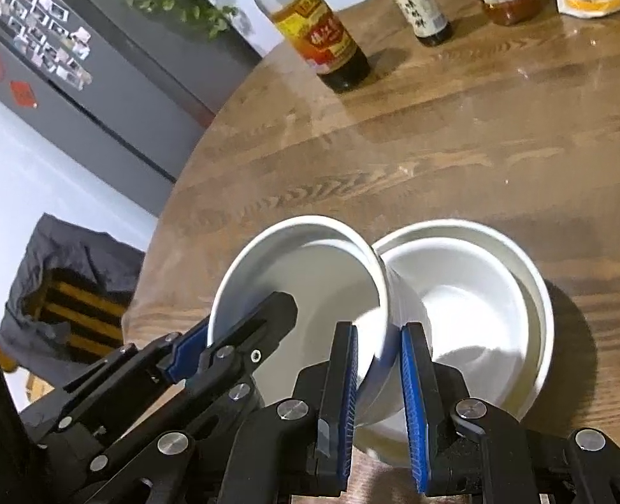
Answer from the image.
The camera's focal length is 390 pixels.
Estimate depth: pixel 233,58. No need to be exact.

144 cm

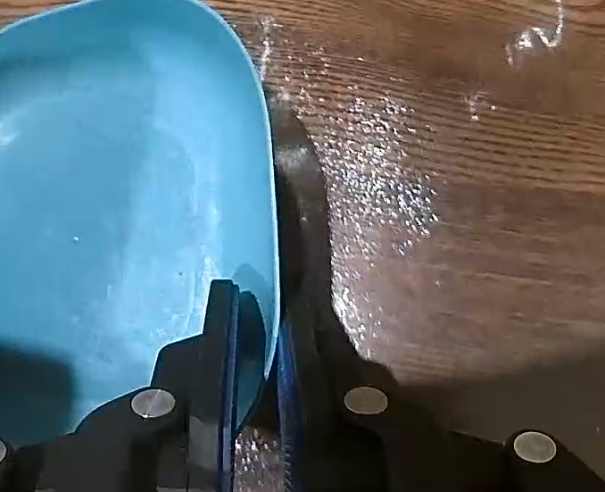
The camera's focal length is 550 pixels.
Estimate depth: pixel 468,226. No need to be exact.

14 cm

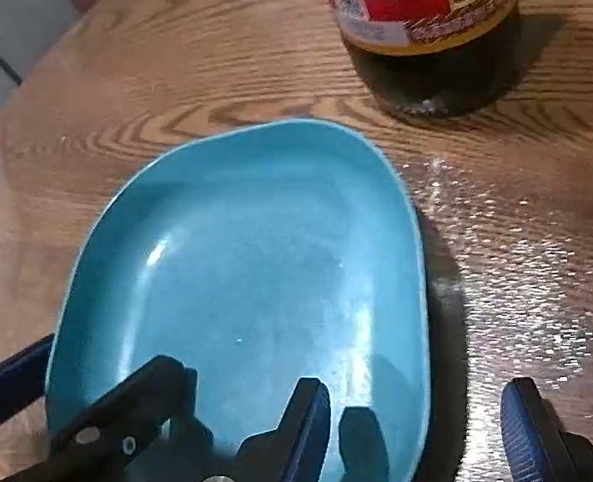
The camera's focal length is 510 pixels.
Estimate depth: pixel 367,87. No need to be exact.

19 cm

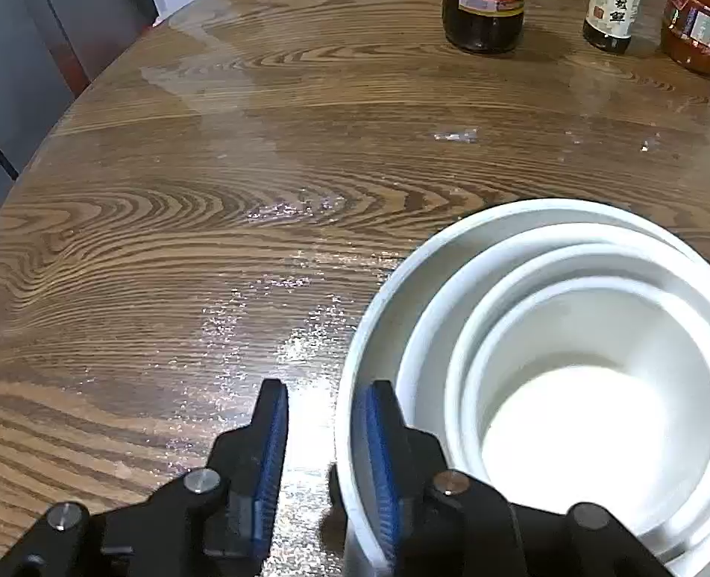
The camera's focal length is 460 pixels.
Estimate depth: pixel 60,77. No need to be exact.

83 cm

